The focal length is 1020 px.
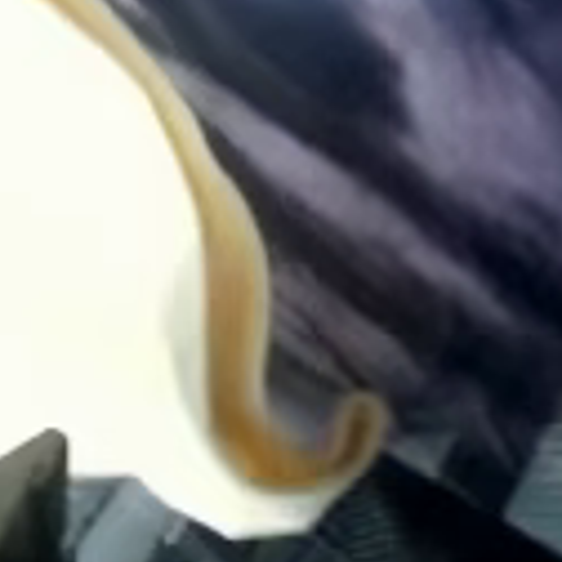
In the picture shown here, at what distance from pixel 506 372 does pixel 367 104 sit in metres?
0.047

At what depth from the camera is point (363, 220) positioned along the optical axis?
0.479ft

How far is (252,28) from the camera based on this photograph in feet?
0.435

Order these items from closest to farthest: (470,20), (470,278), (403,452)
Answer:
(470,20)
(470,278)
(403,452)

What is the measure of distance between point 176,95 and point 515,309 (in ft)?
0.183

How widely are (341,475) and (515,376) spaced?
32 millimetres

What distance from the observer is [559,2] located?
11.0 cm

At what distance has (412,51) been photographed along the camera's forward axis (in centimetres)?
12.3

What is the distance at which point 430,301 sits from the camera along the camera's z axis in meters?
0.151

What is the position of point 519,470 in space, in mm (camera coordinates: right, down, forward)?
(38, 31, 168)

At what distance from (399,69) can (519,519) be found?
8.8cm

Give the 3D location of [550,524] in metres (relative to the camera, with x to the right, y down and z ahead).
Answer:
(0.044, 0.040, 0.173)

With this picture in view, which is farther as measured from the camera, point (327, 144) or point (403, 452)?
point (403, 452)

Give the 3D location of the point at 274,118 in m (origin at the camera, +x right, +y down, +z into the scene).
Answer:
(-0.001, -0.022, 0.141)

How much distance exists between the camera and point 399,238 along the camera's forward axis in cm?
14.5

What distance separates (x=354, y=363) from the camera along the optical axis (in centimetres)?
17.1

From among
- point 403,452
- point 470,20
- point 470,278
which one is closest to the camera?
point 470,20

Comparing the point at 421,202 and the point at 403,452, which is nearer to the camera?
the point at 421,202

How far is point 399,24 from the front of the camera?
121mm

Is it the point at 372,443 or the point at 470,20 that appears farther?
the point at 372,443

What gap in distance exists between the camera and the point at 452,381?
0.161m
